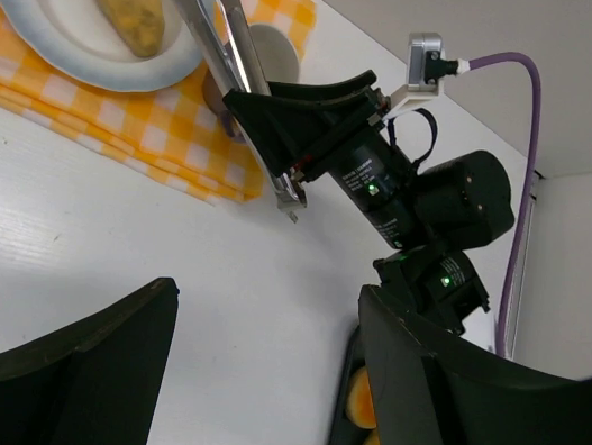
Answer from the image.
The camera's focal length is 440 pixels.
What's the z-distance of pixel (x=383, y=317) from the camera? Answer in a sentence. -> The z-distance from the camera to pixel (x=383, y=317) is 107 millimetres.
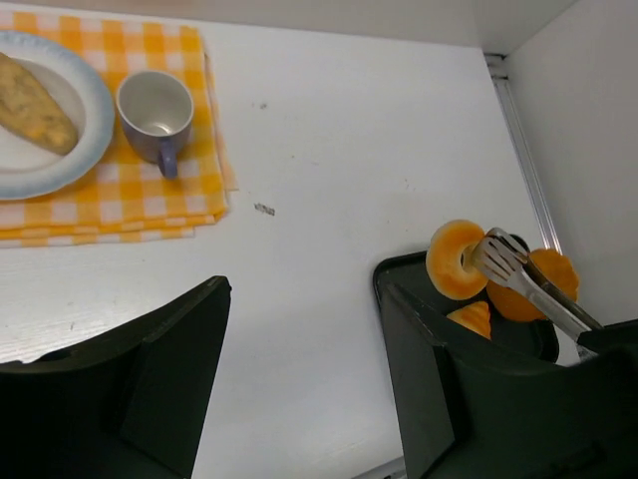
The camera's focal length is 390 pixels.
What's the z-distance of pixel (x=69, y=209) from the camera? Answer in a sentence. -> The z-distance from the camera to pixel (x=69, y=209) is 455 millimetres.
